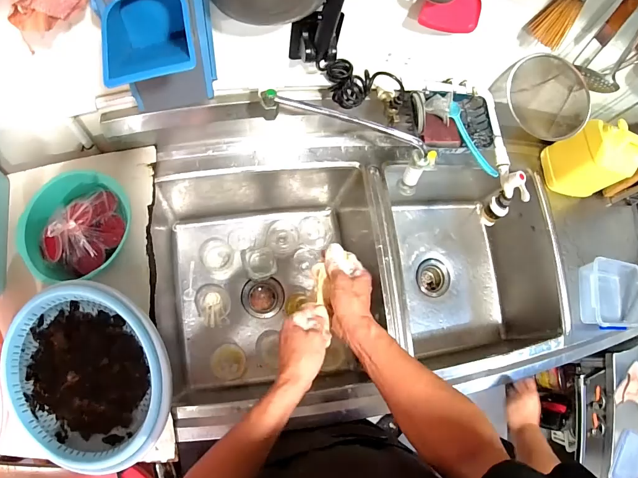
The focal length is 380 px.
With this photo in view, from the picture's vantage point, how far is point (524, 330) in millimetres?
994

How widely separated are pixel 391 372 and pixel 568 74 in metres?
0.668

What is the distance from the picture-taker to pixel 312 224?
1031 millimetres

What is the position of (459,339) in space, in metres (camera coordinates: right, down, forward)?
(0.414, 0.283, 1.029)

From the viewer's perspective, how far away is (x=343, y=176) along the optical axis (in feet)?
2.935

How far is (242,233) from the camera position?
1005mm

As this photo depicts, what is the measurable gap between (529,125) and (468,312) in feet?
2.079

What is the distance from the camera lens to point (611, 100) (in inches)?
29.47

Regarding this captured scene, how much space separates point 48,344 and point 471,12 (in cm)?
87.4

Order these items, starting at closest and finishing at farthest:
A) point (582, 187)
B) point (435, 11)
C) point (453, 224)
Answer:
point (435, 11) < point (582, 187) < point (453, 224)

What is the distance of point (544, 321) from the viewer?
2.970ft

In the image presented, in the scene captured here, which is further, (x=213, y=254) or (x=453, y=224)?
(x=453, y=224)

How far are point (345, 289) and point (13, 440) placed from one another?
25.18 inches

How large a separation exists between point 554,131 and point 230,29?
62.0 cm

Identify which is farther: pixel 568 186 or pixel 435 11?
pixel 568 186

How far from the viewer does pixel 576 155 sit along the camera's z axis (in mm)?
764

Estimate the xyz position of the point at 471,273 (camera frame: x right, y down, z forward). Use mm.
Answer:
(479, 97, 1123)

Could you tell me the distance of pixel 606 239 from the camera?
93.7 centimetres

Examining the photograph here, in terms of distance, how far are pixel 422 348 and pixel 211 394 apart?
1.924 ft

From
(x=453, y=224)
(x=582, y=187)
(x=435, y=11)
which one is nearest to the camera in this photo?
(x=435, y=11)

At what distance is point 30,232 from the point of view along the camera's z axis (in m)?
0.548

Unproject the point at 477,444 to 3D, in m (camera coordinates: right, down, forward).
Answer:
(0.187, 0.226, 0.359)
